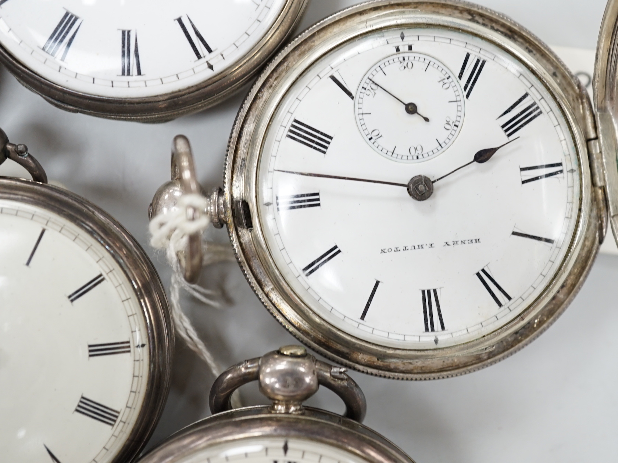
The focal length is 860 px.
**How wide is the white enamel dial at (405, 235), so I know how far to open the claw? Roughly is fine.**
43 millimetres

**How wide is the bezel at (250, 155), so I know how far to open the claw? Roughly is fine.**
51 millimetres

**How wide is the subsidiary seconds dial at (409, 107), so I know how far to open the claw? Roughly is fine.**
15 millimetres

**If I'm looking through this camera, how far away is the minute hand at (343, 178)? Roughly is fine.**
113 millimetres

